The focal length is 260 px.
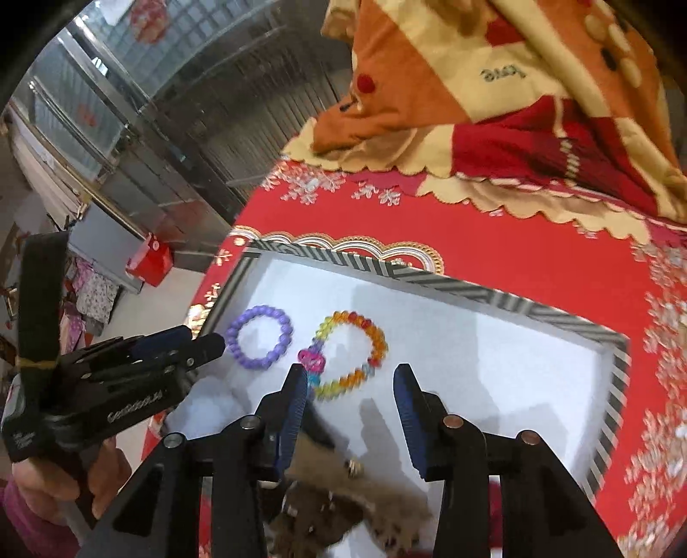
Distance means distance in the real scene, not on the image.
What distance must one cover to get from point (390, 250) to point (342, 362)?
10.6 cm

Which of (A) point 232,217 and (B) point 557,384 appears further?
(A) point 232,217

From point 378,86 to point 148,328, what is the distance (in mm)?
2280

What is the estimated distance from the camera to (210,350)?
16.9 cm

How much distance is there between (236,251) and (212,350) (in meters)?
0.167

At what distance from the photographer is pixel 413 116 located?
24.9 centimetres

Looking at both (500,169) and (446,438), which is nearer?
(446,438)

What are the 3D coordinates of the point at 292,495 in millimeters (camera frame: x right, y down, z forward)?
(-35, 122, 135)

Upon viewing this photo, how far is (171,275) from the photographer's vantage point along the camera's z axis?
1.906 m

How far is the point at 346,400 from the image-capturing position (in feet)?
0.609

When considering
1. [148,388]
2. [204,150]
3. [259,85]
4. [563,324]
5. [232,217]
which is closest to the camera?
[148,388]

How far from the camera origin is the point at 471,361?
0.165m

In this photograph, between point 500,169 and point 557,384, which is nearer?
point 557,384

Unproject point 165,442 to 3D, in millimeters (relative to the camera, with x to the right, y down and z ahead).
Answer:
(-59, 45, 63)

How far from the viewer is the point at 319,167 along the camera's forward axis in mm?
330

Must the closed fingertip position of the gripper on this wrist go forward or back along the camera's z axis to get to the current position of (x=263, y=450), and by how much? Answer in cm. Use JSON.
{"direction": "back", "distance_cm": 5.9}

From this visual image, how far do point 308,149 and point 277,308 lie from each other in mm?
261

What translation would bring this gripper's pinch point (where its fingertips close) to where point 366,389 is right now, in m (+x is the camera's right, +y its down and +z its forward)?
(0.013, 0.025, 0.055)

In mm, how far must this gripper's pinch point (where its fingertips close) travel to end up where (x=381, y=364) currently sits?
64

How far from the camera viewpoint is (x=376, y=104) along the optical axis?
0.880 feet

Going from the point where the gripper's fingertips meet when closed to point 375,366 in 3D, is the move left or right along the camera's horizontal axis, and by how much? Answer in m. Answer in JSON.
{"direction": "right", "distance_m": 0.020}

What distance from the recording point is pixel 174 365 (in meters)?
0.128

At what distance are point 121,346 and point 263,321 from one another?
5.34 inches

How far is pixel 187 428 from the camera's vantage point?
0.179m

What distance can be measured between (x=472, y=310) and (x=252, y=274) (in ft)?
0.683

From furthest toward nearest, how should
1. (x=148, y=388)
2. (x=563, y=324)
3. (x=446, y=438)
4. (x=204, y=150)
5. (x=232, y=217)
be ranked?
(x=232, y=217), (x=204, y=150), (x=563, y=324), (x=148, y=388), (x=446, y=438)

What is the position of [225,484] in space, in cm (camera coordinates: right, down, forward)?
(-3.1, 4.6, 5.2)
